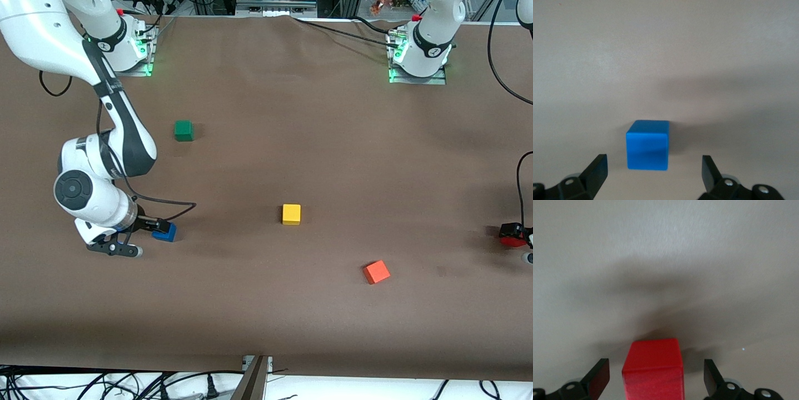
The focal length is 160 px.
The distance from the camera to the red block at pixel (653, 368) is 0.124m.
From the viewpoint of this photo, the spot at pixel (607, 280) is 0.161m away.
The vector from the spot at pixel (685, 316) to the red block at pixel (653, 368) has a length of 0.069m.
As far as I can tell, the spot at pixel (690, 386) is 0.197m from the camera.
Of the spot at pixel (685, 316) and the spot at pixel (669, 393), the one in front from the camera's view is the spot at pixel (669, 393).
The range from the camera to the spot at pixel (668, 361) is 0.131m.
